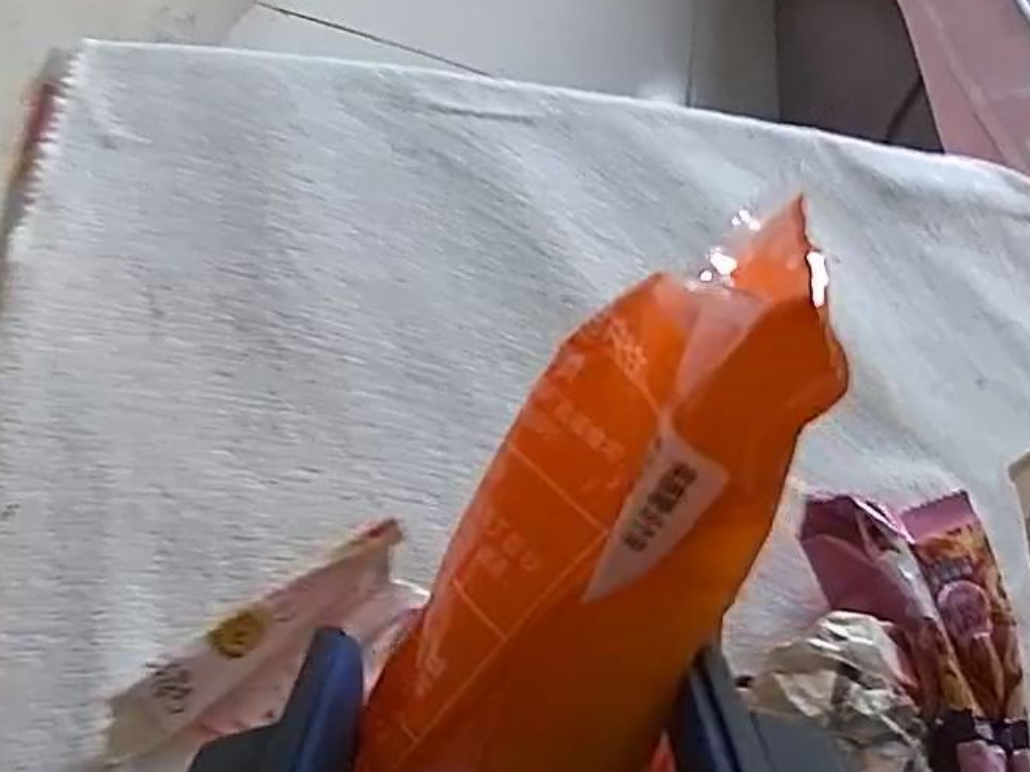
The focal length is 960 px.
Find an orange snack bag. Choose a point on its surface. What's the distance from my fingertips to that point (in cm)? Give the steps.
Where the fingertips would meet: pixel (515, 664), depth ≈ 13.1 cm
Orange snack bag: pixel (621, 510), depth ≈ 9.6 cm
Forward = object depth - fingertip depth = 9.6 - 13.1 = -3.5 cm
Right of the fingertips ≈ 1.1 cm
Down from the fingertips ≈ -2.5 cm
Distance = √(forward² + right² + down²) = √((-3.5)² + 1.1² + (-2.5)²) = 4.4 cm
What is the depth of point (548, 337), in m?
0.33
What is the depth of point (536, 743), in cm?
9.9
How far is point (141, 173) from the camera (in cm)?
32.1
